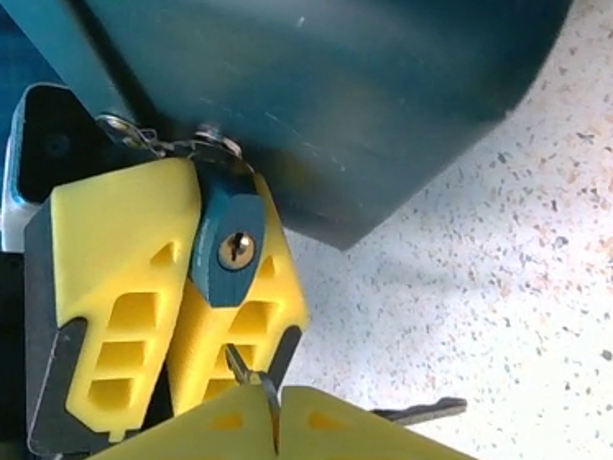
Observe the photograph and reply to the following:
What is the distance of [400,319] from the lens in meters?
0.323

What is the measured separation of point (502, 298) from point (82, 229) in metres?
0.166

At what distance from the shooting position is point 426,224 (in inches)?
11.41

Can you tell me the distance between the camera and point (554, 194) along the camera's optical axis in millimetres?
213

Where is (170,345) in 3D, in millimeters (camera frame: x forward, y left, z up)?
(157, 33, -28)

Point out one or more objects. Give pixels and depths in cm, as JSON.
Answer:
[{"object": "padlock", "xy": [230, 245], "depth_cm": 13.1}, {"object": "key", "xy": [244, 367], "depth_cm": 15.6}]

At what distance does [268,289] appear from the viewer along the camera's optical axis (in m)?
0.147

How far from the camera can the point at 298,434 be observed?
7.8 cm

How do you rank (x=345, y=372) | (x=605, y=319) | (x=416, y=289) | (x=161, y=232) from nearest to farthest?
(x=161, y=232) → (x=605, y=319) → (x=416, y=289) → (x=345, y=372)

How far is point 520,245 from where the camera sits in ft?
0.762

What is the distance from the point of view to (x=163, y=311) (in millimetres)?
138

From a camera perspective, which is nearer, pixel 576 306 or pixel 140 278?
pixel 140 278

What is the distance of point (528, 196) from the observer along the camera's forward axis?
0.738ft

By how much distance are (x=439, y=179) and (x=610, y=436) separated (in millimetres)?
116

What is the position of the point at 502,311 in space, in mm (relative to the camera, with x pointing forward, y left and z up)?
(248, -73, -30)

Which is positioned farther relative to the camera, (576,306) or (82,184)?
(576,306)

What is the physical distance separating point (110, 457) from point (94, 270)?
0.207ft

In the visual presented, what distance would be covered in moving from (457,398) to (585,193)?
11.6cm
